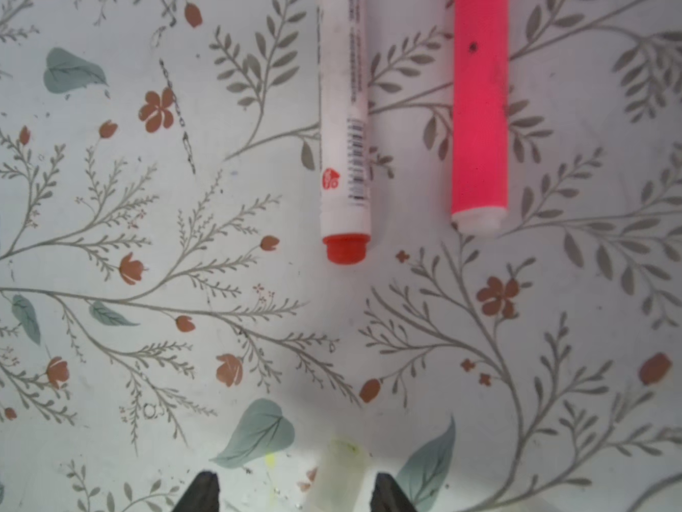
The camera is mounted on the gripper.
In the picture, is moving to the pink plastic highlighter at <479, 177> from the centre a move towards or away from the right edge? towards
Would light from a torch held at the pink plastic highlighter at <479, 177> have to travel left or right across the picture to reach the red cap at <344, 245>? left
